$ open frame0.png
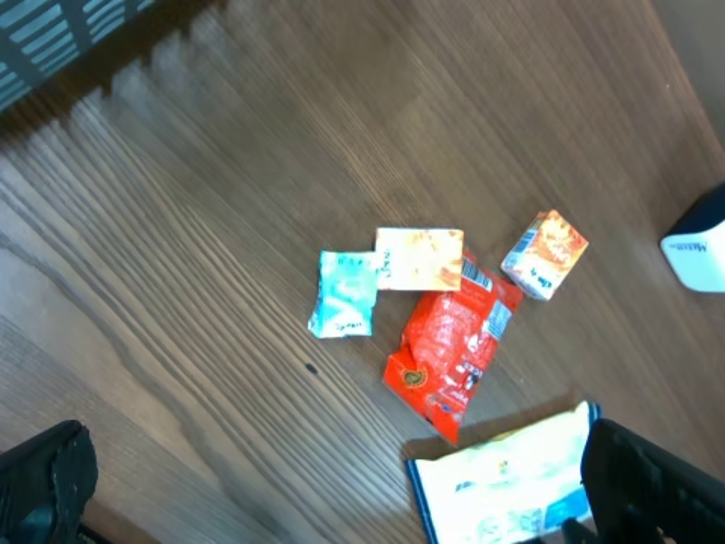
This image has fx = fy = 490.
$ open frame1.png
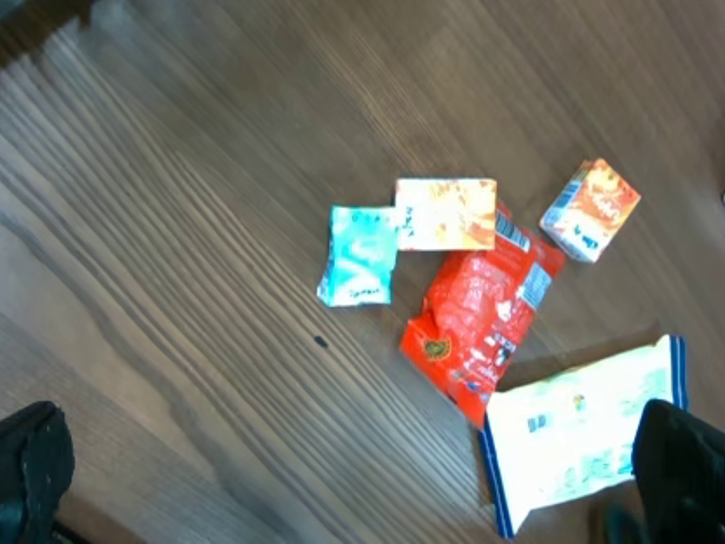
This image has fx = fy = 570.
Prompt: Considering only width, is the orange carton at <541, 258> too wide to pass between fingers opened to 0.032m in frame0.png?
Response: yes

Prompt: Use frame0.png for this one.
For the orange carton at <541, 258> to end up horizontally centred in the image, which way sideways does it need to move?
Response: left

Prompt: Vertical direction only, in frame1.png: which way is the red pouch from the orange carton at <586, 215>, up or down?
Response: down

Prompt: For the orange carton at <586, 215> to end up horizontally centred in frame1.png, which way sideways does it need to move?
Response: left

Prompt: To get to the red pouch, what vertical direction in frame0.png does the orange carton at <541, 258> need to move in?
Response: down

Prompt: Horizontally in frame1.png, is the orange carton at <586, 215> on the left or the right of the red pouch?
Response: right

